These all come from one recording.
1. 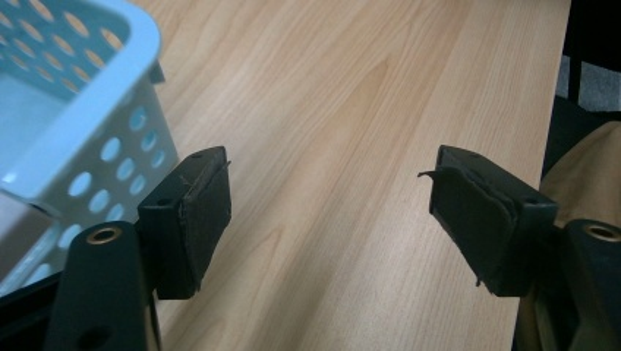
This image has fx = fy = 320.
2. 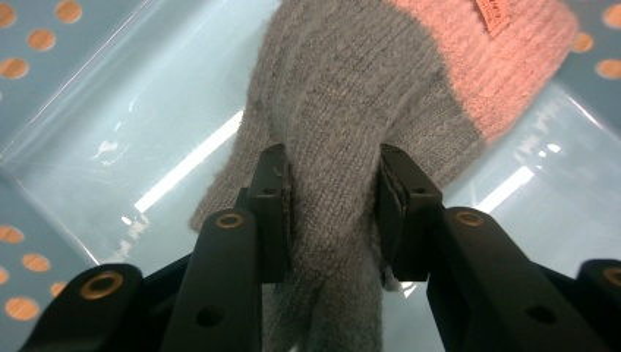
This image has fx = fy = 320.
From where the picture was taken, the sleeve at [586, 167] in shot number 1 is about 0.227m away.
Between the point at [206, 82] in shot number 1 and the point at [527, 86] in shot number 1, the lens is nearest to the point at [206, 82] in shot number 1.
